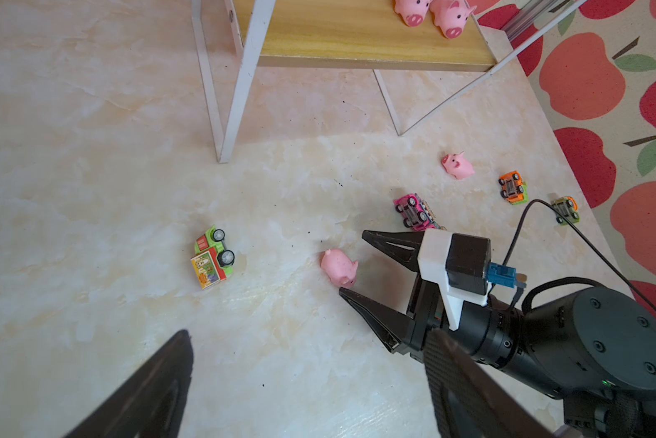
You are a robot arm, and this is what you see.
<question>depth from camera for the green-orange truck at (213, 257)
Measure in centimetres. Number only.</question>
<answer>26.4</answer>
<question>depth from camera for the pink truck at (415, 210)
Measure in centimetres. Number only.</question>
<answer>37.9</answer>
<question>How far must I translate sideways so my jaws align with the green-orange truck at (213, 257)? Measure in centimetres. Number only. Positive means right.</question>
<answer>-9.2</answer>
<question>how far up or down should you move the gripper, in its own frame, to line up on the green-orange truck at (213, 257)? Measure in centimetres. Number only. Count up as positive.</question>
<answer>-9.0</answer>
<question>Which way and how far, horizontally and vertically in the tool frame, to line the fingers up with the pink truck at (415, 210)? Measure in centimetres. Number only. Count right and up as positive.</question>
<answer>[14.1, -11.4]</answer>
